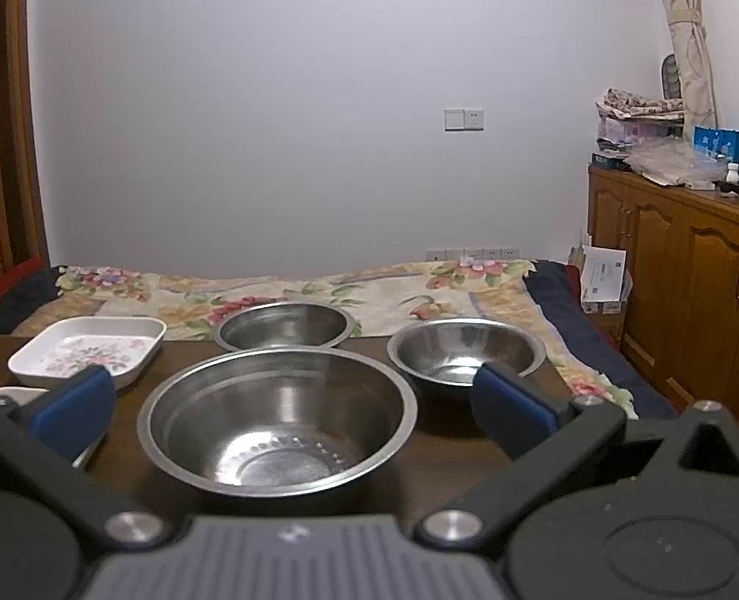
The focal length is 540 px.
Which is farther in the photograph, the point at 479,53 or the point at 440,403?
the point at 479,53

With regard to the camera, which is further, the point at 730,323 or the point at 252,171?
the point at 252,171

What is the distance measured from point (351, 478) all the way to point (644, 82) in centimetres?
252.4

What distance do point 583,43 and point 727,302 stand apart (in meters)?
1.382

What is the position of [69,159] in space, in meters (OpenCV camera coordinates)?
(-1.396, -0.646, 2.193)

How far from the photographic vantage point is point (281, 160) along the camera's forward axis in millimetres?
2233

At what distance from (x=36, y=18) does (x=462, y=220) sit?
2236 millimetres

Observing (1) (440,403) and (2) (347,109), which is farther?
(2) (347,109)

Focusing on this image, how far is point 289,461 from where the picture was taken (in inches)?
14.05

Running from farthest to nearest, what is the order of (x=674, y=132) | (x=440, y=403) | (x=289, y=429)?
(x=674, y=132)
(x=440, y=403)
(x=289, y=429)

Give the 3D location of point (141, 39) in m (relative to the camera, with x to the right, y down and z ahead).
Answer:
(-0.985, -1.145, 2.027)

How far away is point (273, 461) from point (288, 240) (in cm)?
204.3

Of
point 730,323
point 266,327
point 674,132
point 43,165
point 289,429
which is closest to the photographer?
point 289,429

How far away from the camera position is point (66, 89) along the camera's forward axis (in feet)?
6.839

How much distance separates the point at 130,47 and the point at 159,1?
0.816 ft

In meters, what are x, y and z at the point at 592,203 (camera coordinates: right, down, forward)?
(1.021, -0.412, 2.282)

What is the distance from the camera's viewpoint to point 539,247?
93.89 inches

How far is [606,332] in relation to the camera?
2026 millimetres

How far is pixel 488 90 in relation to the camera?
7.080 ft

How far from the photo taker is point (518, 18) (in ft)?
6.739

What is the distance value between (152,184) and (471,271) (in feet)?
4.920

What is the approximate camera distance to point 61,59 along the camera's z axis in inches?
80.15

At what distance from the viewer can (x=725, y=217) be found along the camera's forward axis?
4.274 feet
